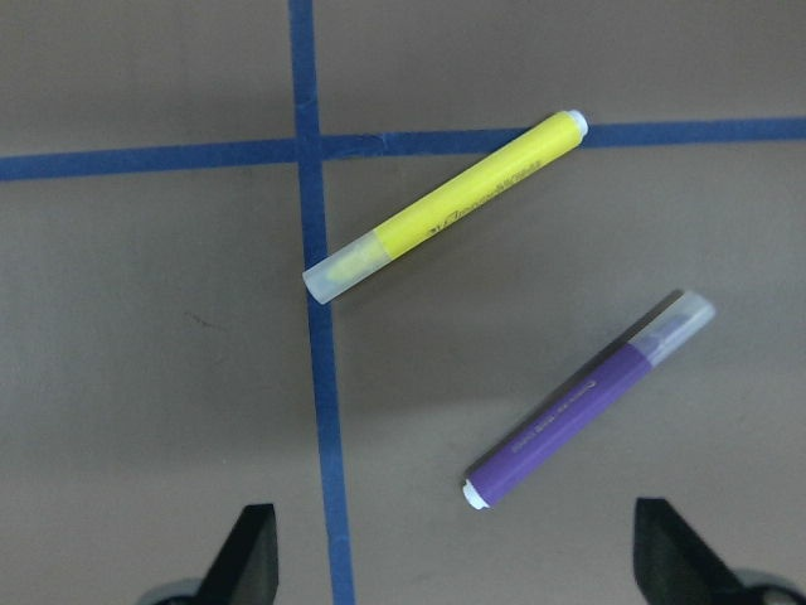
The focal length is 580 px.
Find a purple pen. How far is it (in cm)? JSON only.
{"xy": [681, 320], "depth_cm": 25.0}
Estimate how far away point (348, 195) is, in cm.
24.6
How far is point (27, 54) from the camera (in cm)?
23.7
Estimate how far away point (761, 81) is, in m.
0.25
